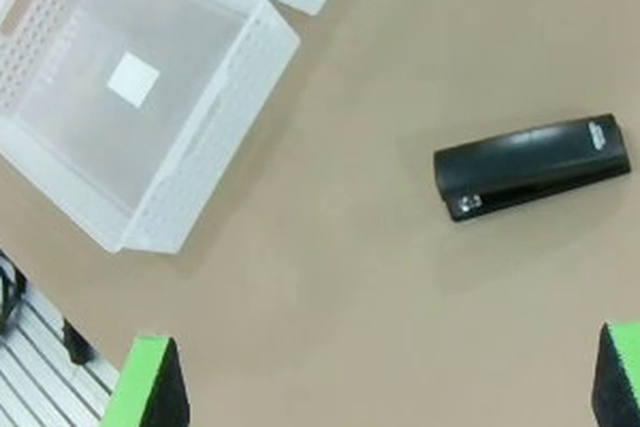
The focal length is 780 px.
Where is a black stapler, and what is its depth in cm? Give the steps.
Pixel: (502, 171)
Endpoints: (440, 188), (621, 139)
Apparent span = √((621 − 440)² + (188 − 139)²) = 188 px
True span ≈ 11.2 cm
Depth = focal length × true span / apparent span = 780 × 11.2 / 188 = 46.5 cm
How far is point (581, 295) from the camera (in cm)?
45.3
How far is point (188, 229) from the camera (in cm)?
57.8
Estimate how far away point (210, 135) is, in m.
0.545
